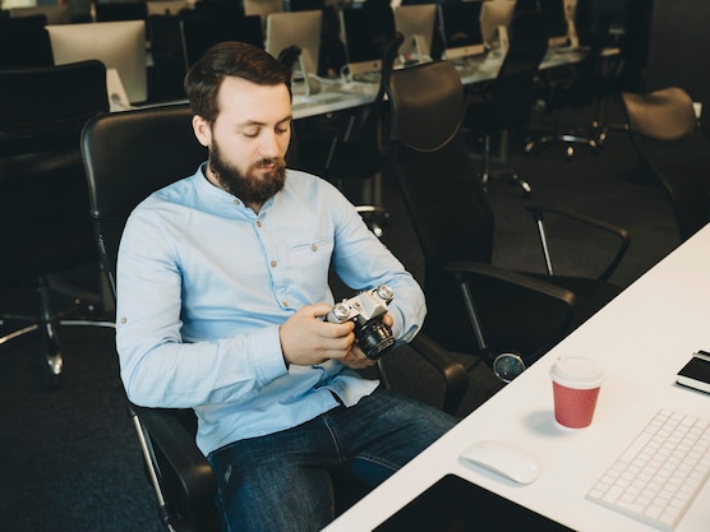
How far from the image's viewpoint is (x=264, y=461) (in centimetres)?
139

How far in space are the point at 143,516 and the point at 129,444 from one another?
0.38 metres

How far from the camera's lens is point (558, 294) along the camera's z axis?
175cm

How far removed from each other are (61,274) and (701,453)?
3.37 metres

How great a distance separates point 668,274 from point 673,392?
22.1 inches

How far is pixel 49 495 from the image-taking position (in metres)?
2.23

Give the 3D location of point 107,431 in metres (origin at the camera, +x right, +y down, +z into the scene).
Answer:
(-0.80, 0.54, 2.52)

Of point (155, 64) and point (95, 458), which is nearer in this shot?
point (95, 458)

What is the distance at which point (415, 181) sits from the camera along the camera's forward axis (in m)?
2.11

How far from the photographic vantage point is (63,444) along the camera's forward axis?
2.46 m

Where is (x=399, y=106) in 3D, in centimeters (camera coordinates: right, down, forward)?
(12, -42, 203)

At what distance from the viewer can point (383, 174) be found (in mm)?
5567

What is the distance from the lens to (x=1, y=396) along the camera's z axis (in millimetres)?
2766

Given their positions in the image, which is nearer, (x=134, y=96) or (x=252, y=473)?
(x=252, y=473)

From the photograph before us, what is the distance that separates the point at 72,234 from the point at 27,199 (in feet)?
0.66

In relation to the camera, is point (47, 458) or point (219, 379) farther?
point (47, 458)

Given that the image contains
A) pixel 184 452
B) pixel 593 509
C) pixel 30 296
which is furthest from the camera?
pixel 30 296

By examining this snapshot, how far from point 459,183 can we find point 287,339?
105 centimetres

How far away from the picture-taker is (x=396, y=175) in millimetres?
2067

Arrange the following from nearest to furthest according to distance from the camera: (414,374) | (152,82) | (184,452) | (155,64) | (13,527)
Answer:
(184,452), (13,527), (414,374), (155,64), (152,82)

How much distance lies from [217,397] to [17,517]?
1135 mm

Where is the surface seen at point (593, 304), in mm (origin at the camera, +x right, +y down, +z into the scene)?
(666, 107, 2147)

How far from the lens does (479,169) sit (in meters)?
5.48
